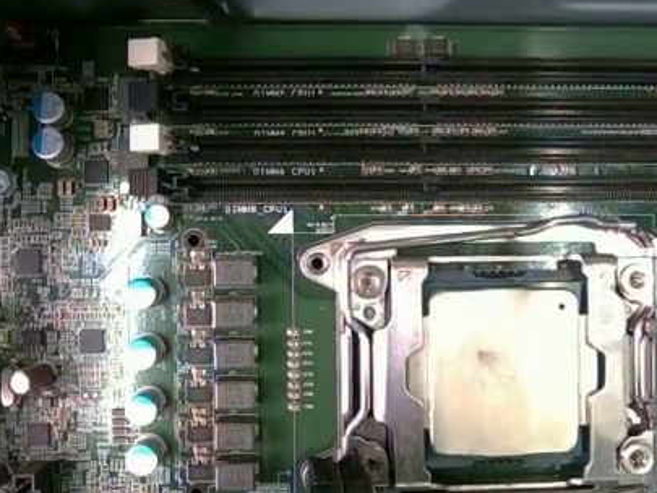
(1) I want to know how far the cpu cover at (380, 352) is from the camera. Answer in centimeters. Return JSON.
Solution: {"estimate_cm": 16.3}
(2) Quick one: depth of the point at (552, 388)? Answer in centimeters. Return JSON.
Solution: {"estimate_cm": 16.4}
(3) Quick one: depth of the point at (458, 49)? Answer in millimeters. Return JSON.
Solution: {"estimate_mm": 171}
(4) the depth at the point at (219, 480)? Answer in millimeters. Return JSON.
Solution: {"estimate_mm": 158}
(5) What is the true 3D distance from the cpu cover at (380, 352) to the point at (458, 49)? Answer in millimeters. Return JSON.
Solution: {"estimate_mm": 82}
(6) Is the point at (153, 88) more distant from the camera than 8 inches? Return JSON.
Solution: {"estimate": false}
